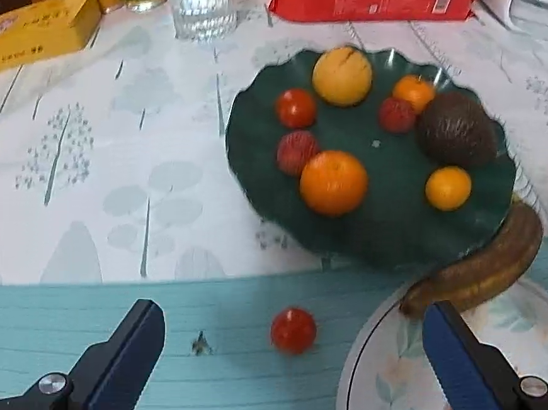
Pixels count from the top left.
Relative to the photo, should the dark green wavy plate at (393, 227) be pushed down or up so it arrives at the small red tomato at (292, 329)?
down

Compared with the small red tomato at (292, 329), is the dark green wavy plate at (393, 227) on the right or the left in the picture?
right

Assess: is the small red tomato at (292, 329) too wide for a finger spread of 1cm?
yes

